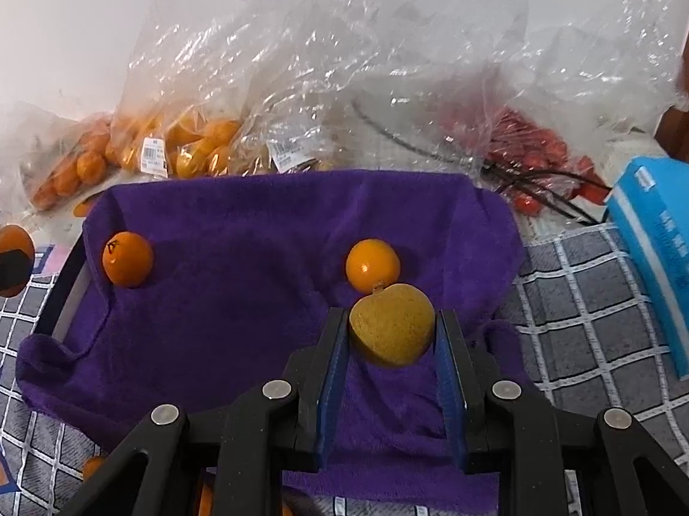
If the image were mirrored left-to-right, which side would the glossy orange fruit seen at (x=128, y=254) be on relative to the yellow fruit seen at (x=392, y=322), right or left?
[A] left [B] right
[B]

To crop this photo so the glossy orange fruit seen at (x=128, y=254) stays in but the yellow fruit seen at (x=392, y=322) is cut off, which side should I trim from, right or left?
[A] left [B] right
[B]

